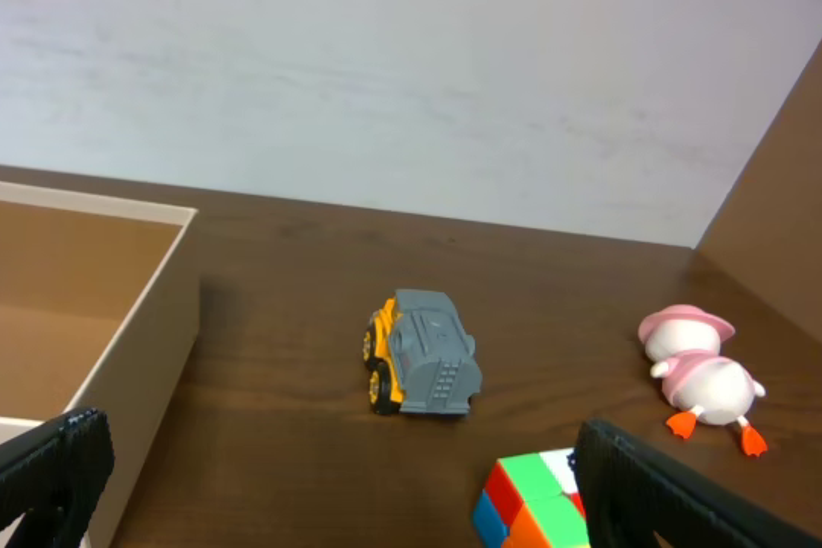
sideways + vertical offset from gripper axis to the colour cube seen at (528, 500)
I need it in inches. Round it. right: 4; down: 5
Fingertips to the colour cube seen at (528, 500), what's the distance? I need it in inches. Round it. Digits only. 7
